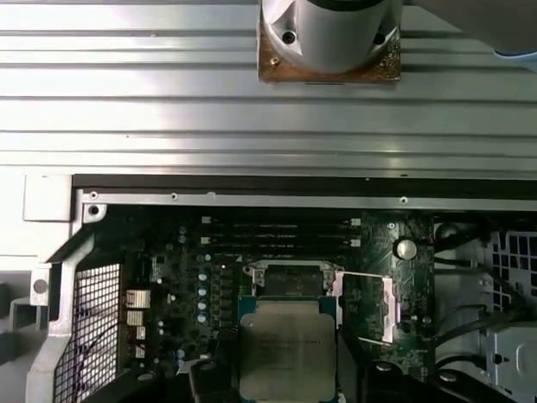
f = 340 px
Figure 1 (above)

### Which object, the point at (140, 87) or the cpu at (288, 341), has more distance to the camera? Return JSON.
{"answer": "point at (140, 87)"}

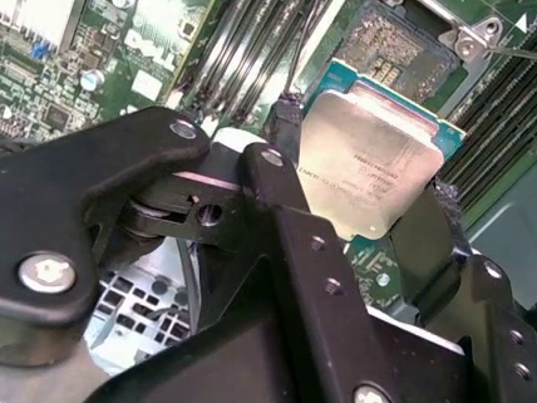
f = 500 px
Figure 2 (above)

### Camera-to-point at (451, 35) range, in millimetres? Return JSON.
{"answer_mm": 214}

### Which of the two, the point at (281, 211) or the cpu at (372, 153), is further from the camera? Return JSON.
{"answer": "cpu at (372, 153)"}

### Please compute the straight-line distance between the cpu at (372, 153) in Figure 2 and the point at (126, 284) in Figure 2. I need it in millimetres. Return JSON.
{"answer_mm": 242}

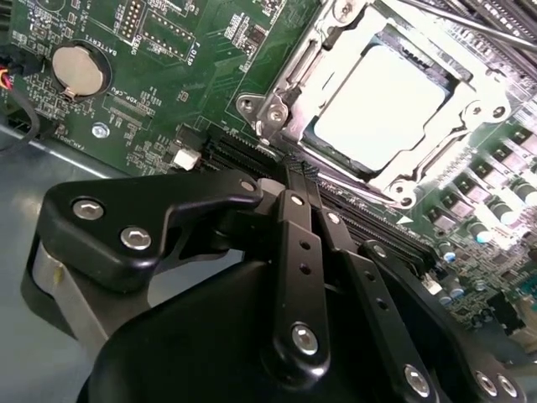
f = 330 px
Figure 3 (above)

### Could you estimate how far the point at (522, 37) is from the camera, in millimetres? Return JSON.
{"answer_mm": 125}

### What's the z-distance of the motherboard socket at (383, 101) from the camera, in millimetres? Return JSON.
{"answer_mm": 135}

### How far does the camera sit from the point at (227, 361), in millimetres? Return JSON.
{"answer_mm": 60}

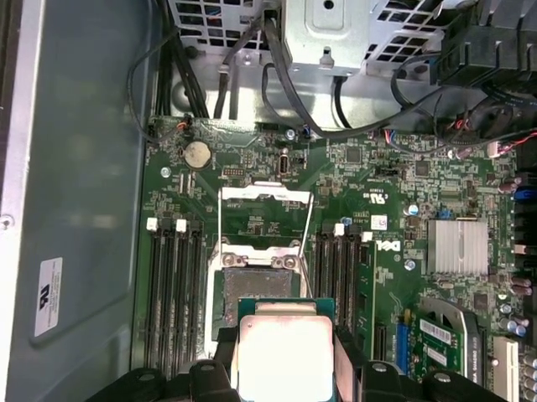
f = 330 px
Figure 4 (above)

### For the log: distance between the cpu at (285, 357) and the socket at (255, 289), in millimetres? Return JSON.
{"answer_mm": 104}

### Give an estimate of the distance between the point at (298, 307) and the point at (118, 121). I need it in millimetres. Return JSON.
{"answer_mm": 155}

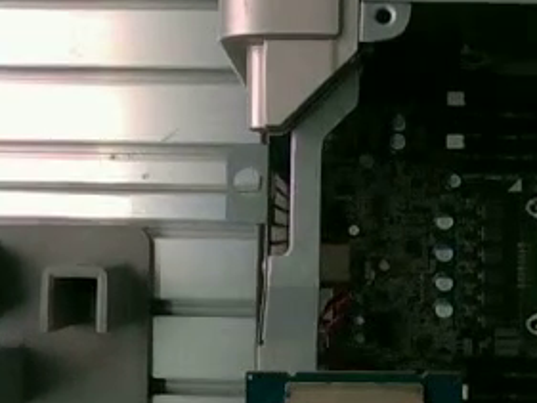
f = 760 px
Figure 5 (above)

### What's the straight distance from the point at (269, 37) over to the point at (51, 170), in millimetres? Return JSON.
{"answer_mm": 213}

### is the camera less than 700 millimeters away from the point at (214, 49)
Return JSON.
{"answer": true}

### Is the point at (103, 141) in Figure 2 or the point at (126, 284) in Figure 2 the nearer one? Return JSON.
{"answer": "point at (103, 141) in Figure 2"}

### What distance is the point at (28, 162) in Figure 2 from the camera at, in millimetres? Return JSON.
{"answer_mm": 79}

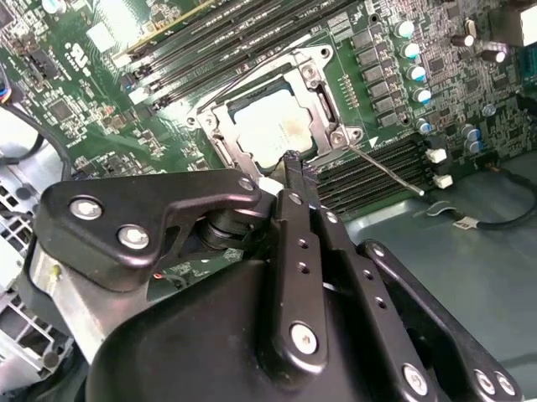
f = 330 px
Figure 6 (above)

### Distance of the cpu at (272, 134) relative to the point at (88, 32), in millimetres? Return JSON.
{"answer_mm": 126}

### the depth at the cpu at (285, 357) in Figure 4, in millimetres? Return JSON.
{"answer_mm": 146}

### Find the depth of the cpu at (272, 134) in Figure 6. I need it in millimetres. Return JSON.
{"answer_mm": 214}

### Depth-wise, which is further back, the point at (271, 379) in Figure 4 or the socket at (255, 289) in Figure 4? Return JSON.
{"answer": "socket at (255, 289) in Figure 4"}

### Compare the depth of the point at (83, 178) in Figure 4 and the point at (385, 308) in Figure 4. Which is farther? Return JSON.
{"answer": "point at (385, 308) in Figure 4"}

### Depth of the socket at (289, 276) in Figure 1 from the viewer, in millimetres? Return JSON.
{"answer_mm": 346}

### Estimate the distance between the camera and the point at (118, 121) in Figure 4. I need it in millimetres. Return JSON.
{"answer_mm": 205}

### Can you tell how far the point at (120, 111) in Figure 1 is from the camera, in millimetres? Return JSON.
{"answer_mm": 390}

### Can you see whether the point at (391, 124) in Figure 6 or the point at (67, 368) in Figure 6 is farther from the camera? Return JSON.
{"answer": "point at (67, 368) in Figure 6"}

